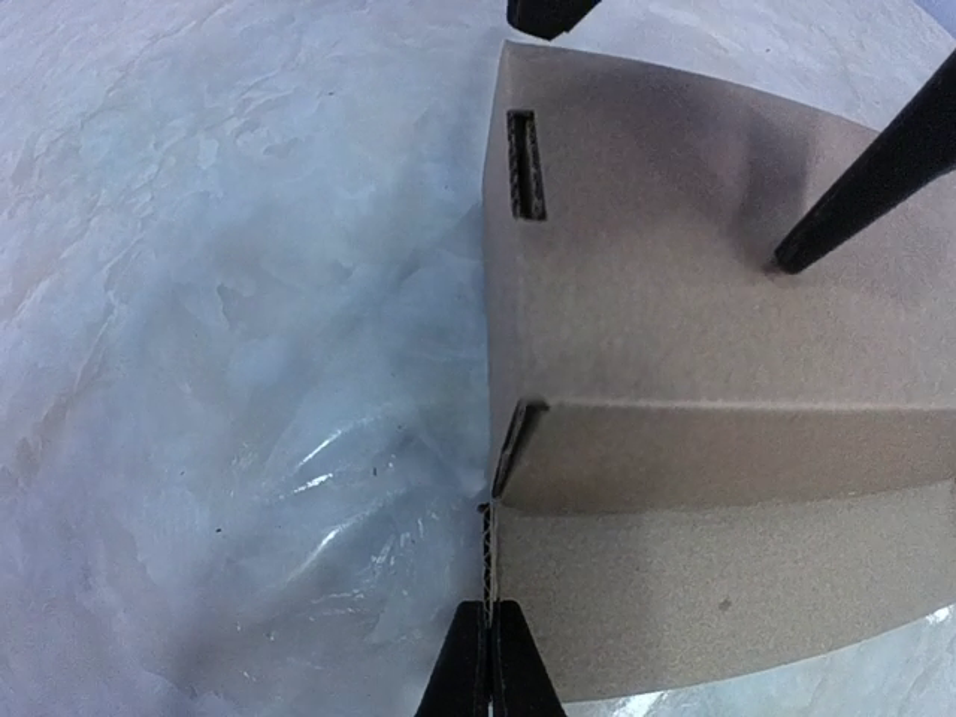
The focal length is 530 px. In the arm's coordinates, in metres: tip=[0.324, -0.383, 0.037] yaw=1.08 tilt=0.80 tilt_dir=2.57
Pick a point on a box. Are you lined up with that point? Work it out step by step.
Box: pixel (725, 447)
Where the gripper would land if lowered straight down: (476, 605)
Error right in the picture ≈ 0.041 m
Error up in the picture ≈ 0.029 m
Picture right, in the arm's axes = (cos(yaw), sin(yaw)) = (cos(1.08), sin(1.08)) = (0.471, 0.882)
Picture up, in the arm's axes = (-sin(yaw), cos(yaw)) = (-0.882, 0.471)
Move = error right × picture right + error up × picture up = 0.041 × (0.471, 0.882) + 0.029 × (-0.882, 0.471) = (-0.006, 0.050) m
Goal = tip + move = (0.324, -0.383) + (-0.006, 0.050) = (0.318, -0.333) m
Distance to move = √((-0.006)² + 0.050²) = 0.050 m
Lined up (within 0.02 m)? 0.050 ≥ 0.02, so no
